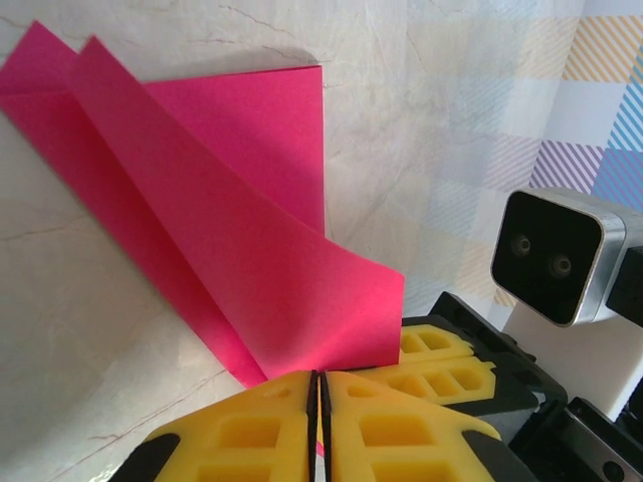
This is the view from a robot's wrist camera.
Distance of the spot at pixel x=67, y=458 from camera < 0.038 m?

nope

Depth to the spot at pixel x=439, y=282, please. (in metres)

Roughly 0.292 m.

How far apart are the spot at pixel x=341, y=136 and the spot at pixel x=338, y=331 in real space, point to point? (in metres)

That's roughly 0.064 m.

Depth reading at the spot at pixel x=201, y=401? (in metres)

That's 0.112 m.

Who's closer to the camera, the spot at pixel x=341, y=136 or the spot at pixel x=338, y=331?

The spot at pixel x=338, y=331, I think.

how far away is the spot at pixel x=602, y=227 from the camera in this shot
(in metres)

Around 0.122 m.

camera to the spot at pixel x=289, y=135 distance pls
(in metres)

Somewhere near 0.107 m.

